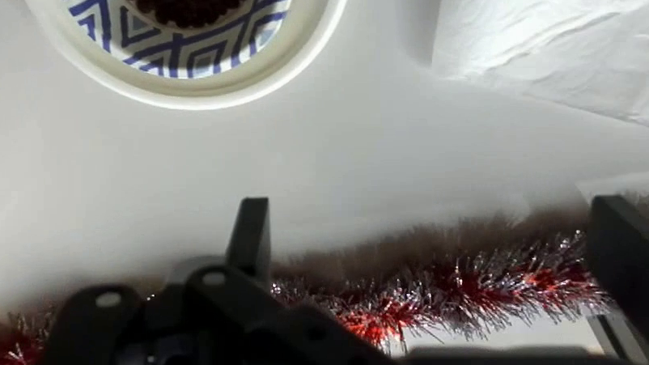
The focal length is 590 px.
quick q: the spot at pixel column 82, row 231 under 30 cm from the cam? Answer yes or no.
No
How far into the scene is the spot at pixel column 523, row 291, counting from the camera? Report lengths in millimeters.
~517 mm
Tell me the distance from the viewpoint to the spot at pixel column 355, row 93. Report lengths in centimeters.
~44.4 cm
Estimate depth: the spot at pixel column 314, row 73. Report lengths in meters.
~0.434 m
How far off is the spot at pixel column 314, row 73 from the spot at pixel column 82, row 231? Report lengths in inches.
~10.0 in
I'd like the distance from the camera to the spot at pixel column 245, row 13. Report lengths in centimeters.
~40.1 cm
